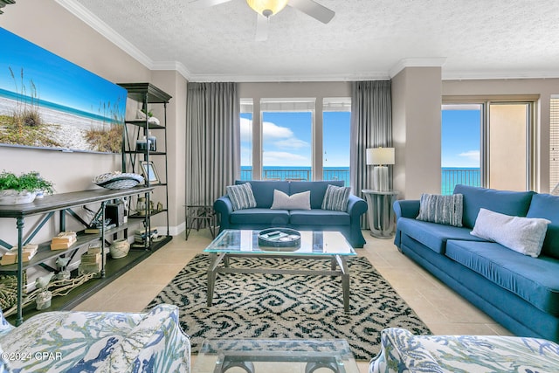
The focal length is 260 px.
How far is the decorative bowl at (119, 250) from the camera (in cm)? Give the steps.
Edges: (109, 249), (129, 249)
True size ≈ 24.1 cm
Apparent size = 129 - 109 = 20 px
Depth = focal length · true size / apparent size = 260 · 24.1 / 20 = 313.3 cm
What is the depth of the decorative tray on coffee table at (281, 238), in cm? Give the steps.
Edges: (258, 238), (300, 238)
True size ≈ 39.2 cm
Apparent size = 300 - 258 = 42 px
Depth = focal length · true size / apparent size = 260 · 39.2 / 42 = 242.7 cm
